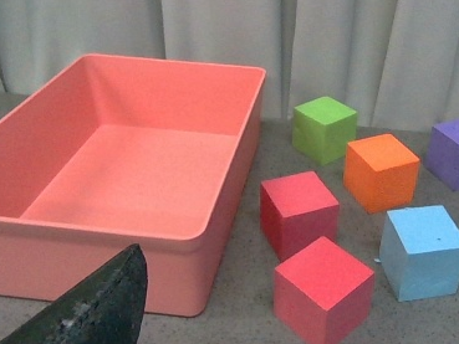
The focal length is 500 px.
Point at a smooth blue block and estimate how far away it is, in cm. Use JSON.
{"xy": [422, 247], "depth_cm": 43.0}
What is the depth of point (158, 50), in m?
0.726
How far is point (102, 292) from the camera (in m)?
0.081
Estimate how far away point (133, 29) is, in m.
0.695
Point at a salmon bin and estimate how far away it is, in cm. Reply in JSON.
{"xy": [128, 150], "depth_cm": 63.9}
